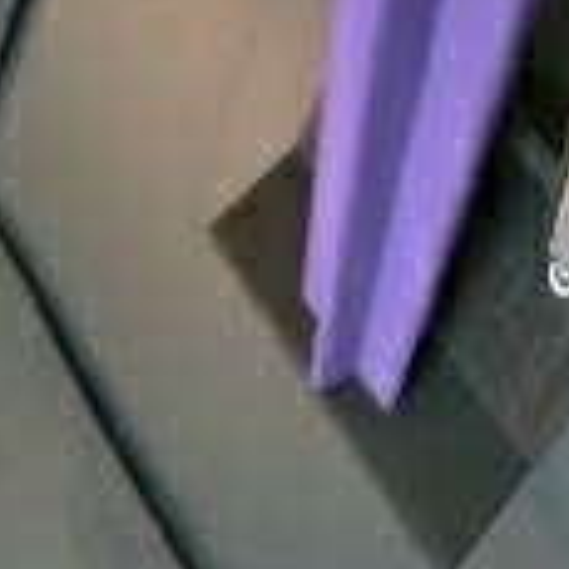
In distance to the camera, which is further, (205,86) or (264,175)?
(205,86)

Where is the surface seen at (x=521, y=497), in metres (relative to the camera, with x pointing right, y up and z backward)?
(0.081, -0.054, -0.261)

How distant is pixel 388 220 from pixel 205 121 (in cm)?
14.7

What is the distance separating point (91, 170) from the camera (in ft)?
1.208

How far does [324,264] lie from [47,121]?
0.653ft

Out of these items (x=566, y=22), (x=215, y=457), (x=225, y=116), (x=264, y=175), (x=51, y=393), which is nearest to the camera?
(x=566, y=22)

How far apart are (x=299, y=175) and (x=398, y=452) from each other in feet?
0.274

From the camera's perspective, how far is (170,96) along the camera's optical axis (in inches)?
13.06

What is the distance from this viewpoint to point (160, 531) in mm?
360

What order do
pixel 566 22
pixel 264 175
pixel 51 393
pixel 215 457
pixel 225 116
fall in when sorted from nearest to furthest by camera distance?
pixel 566 22 < pixel 264 175 < pixel 225 116 < pixel 215 457 < pixel 51 393

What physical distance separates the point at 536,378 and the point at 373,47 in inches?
5.14

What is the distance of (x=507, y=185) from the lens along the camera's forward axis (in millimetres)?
240

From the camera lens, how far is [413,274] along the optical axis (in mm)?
197

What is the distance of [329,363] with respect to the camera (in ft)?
0.800

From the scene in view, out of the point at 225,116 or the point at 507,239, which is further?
the point at 225,116

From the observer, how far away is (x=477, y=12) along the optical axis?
135mm

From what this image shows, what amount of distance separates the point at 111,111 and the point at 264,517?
150mm

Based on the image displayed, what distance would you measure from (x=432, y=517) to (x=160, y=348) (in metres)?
0.154

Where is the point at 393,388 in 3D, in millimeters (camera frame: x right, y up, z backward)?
(34, -24, -241)

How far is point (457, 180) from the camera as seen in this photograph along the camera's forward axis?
0.164m

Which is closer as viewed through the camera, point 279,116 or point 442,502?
point 442,502

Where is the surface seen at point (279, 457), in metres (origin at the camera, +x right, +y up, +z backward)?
(-0.001, -0.052, -0.323)

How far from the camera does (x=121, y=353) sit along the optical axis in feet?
1.223
